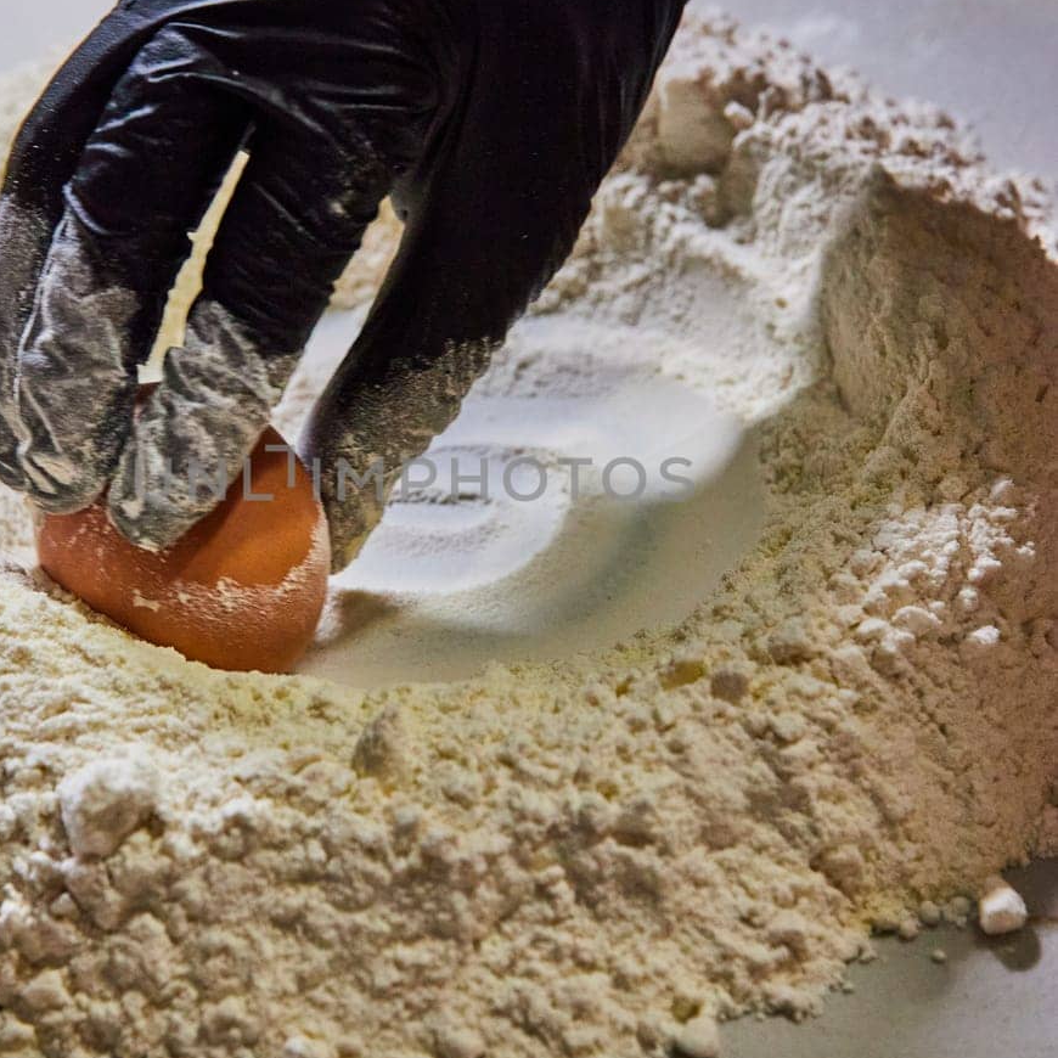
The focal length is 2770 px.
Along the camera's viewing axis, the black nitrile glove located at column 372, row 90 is 0.471 meters out.
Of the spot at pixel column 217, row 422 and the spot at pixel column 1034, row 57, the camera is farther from the spot at pixel column 1034, row 57.
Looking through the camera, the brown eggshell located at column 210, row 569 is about 0.498 meters away.
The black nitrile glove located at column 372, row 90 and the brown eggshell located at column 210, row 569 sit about 0.092 meters from each other.
